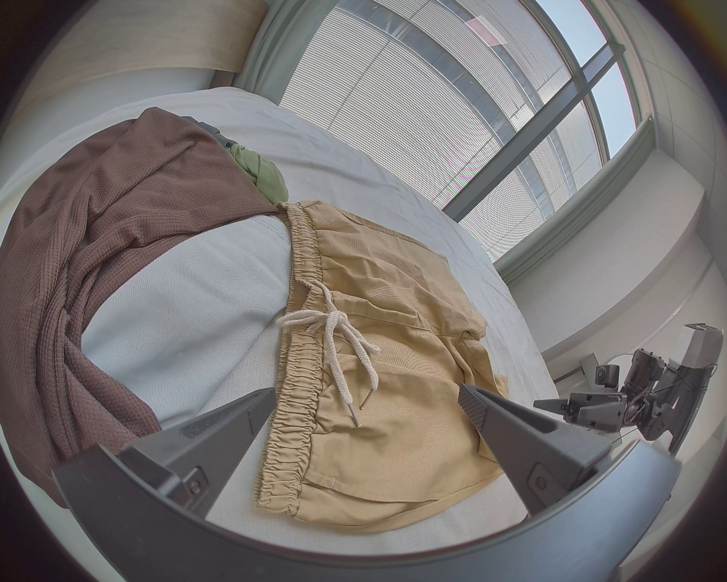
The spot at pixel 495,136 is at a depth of 0.917 m.
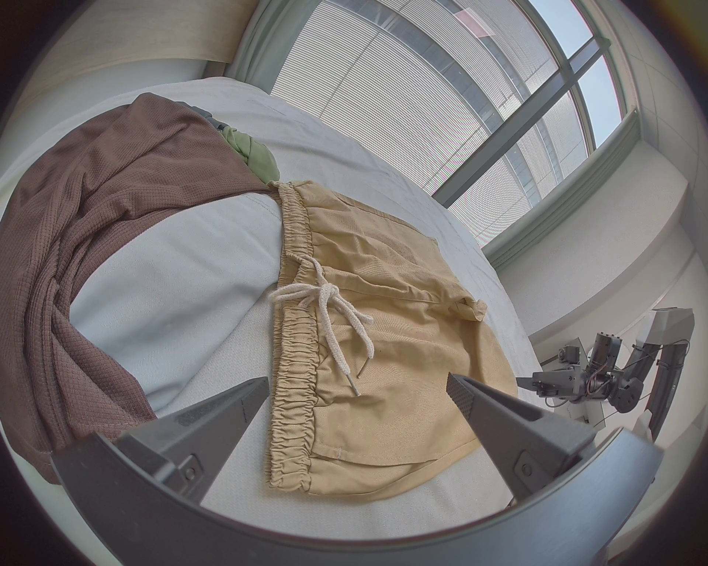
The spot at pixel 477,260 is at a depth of 0.863 m.
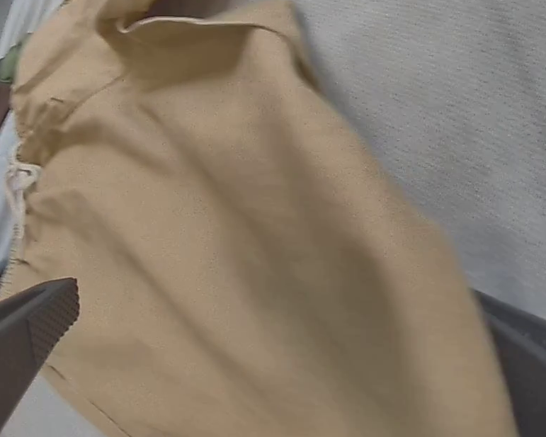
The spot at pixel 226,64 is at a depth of 0.145 m.
